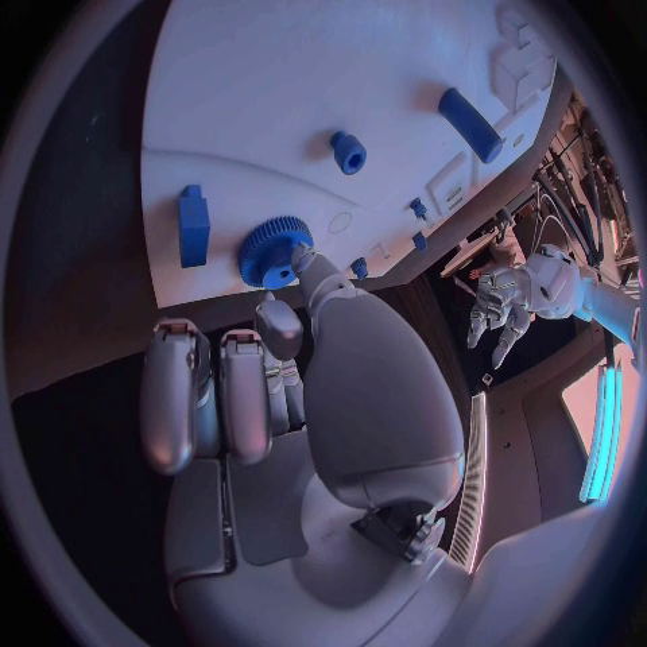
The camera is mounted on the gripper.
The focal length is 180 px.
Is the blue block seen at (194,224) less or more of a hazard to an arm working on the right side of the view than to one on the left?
less
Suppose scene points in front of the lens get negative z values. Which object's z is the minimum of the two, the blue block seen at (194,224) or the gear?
the gear
